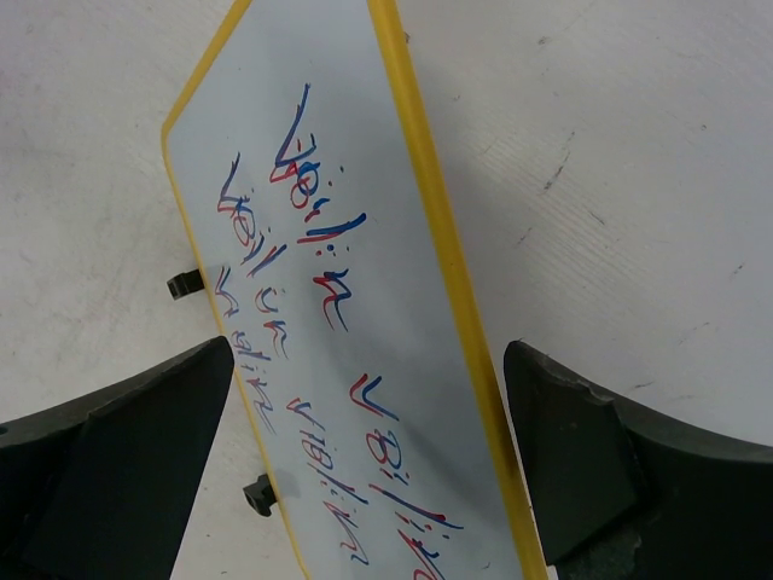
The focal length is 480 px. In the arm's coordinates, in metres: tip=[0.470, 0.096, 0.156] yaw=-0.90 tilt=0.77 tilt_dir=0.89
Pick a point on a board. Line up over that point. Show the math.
Board: at (298, 151)
Going straight down, the gripper lands at: (376, 340)
Offset right in the picture: about -0.030 m
Offset up in the picture: about 0.065 m
Picture right, in the arm's axes = (cos(yaw), sin(yaw)) = (cos(-0.90), sin(-0.90)) = (0.622, -0.783)
Picture up, in the arm's axes = (-sin(yaw), cos(yaw)) = (0.783, 0.622)
Move = offset right * picture right + offset up * picture up = -0.030 * (0.622, -0.783) + 0.065 * (0.783, 0.622) = (0.032, 0.064) m
Goal = tip + move = (0.470, 0.096) + (0.032, 0.064) = (0.502, 0.160) m
Length of the move = sqrt(0.032^2 + 0.064^2) = 0.072 m
Lined up before the move (within 0.02 m)? 0.072 >= 0.02, so no
